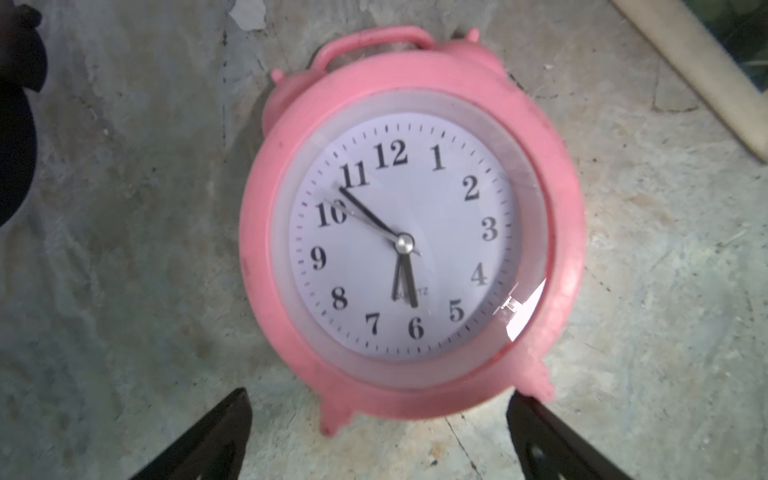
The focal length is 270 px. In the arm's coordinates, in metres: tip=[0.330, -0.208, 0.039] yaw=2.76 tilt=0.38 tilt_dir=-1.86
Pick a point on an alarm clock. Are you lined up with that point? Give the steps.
Alarm clock: pixel (411, 232)
Where the gripper would land: (379, 397)
Error right in the picture ≈ 0.011 m
Error up in the picture ≈ 0.055 m
Picture right, in the arm's axes = (cos(yaw), sin(yaw)) = (cos(2.76), sin(2.76)) = (-0.928, 0.372)
Picture up, in the arm's axes = (-sin(yaw), cos(yaw)) = (-0.372, -0.928)
Move = error right × picture right + error up × picture up = 0.011 × (-0.928, 0.372) + 0.055 × (-0.372, -0.928) = (-0.031, -0.047) m
Goal = tip + move = (0.330, -0.208) + (-0.031, -0.047) = (0.299, -0.255) m
Length of the move = √((-0.031)² + (-0.047)²) = 0.056 m
Lined up (within 0.02 m)? 0.056 ≥ 0.02, so no
